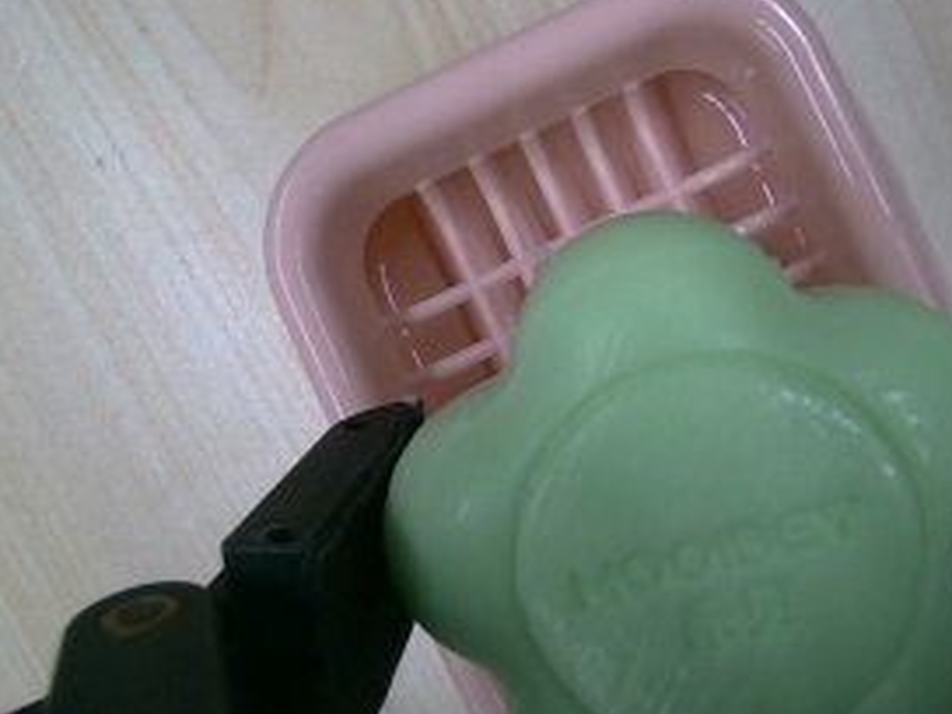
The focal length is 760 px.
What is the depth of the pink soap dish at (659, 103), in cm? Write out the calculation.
Physical size ≈ 8.3 cm
Edge pixels: (268, 249), (858, 126)
Size in the image = √((858 - 268)² + (249 - 126)²) = 603 px
Depth = focal length × physical size / size in the image = 760 × 8.3 / 603 = 10.5 cm
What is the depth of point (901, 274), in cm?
10.4
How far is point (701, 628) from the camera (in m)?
0.070
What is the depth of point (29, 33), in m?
0.136
